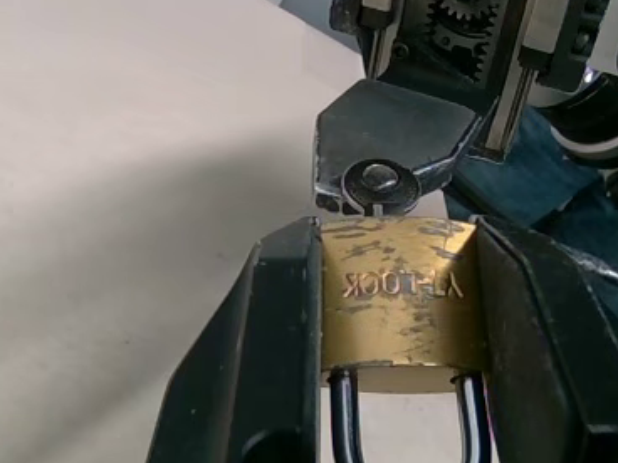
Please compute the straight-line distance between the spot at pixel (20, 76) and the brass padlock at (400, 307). Estimated: 293 mm.
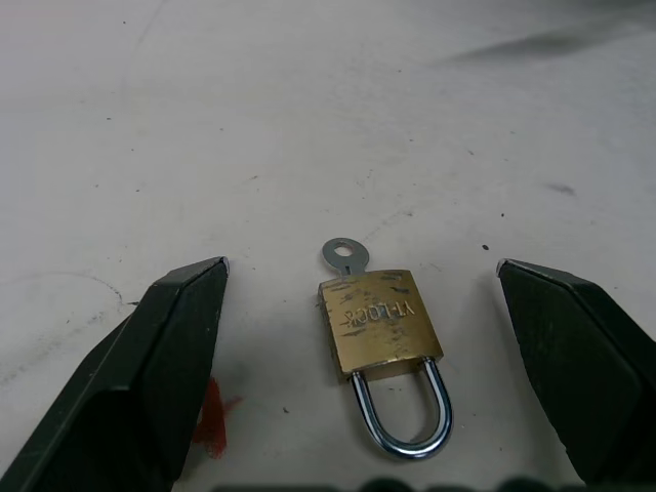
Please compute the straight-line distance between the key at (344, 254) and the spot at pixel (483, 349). Estimated: 42 mm.
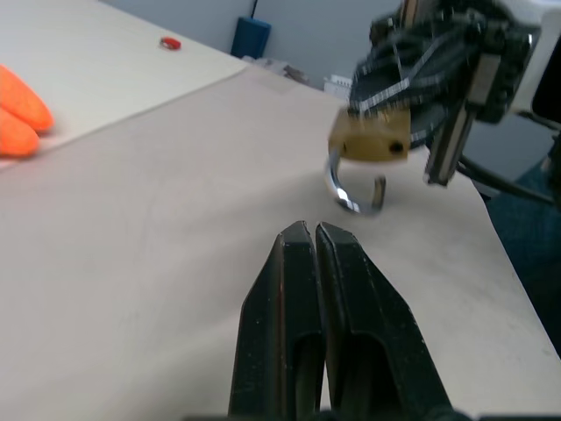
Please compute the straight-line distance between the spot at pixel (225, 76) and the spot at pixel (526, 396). Estimated: 509 mm.
